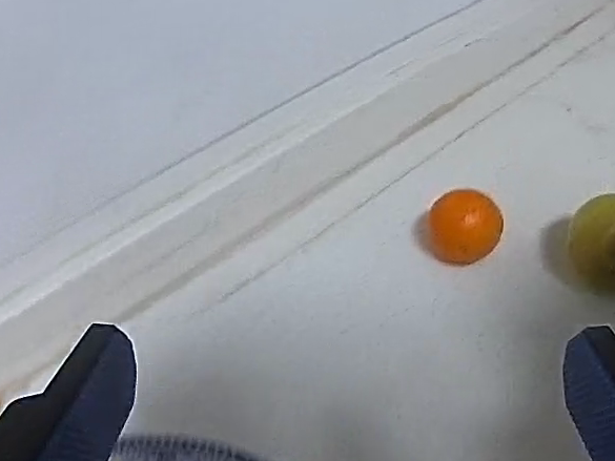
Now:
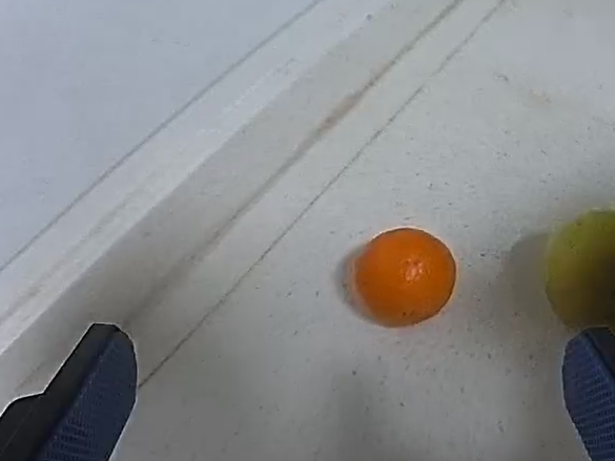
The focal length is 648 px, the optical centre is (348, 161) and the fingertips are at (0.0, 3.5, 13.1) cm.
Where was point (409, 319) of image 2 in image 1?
[463, 257]
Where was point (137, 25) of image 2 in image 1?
[294, 18]
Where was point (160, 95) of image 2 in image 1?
[301, 72]
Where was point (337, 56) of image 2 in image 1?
[439, 69]
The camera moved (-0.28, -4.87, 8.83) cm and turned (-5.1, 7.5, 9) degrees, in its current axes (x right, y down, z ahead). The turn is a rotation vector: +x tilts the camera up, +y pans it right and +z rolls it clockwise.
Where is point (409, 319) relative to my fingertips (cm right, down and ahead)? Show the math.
Same point in image 1: (463, 257)
Lens distortion: small
Corrected for the turn = (463, 257) rotated by (5.1, -7.5, -9) degrees = (385, 186)
Parallax in y = 186 - 319 = -133 px
Pixels from centre = 186 - 161 = 25 px
Depth = (focal length × move down - pixels from centre × move ahead) / parallax = (648 × (-4.87) - 25 × 8.83) / (-133) = (-3155.76 - 220.75) / (-133) = -3376.51 / (-133) = 25.4 cm
Right of the camera = (x - centre x) × depth / focal length = (409 - 348) × 25.4 / 648 = 2.4 cm
Down from the camera = (y - centre y) × depth / focal length = (319 - 161) × 25.4 / 648 = 6.2 cm
Offset = (right, down, depth) - fingertips = (2.4, 6.2, 25.4) - (0.0, 3.5, 13.1) = (2.4, 2.7, 12.3) cm
Between the fingers? no
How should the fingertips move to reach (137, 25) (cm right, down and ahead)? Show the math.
Same point in image 1: (294, 18)
Lens distortion: large, but it has little effect on this depth
Corrected for the turn = (294, 18) rotated by (5.1, -7.5, -9) degrees = (177, -30)
Parallax in y = -30 - 25 = -55 px
Pixels from centre = -30 - 161 = -191 px
Depth = (focal length × move down - pixels from centre × move ahead) / parallax = (648 × (-4.87) - (-191) × 8.83) / (-55) = (-3155.76 - (-1686.53)) / (-55) = -1469.23 / (-55) = 26.7 cm
Right of the camera ≈ -9.2 cm
Down from the camera ≈ -5.9 cm
Offset = (right, down, depth) - fingertips = (-9.2, -5.9, 26.7) - (0.0, 3.5, 13.1) = (-9.2, -9.4, 13.6) cm
Between the fingers? no
